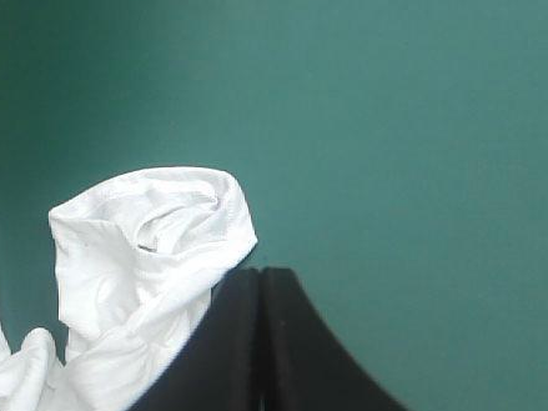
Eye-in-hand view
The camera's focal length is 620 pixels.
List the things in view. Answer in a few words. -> White cloth, dark gripper, green surface
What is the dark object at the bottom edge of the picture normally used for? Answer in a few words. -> Gripping and picking things up
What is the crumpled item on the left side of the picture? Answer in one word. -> Cloth
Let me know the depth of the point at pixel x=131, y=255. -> 42.3cm
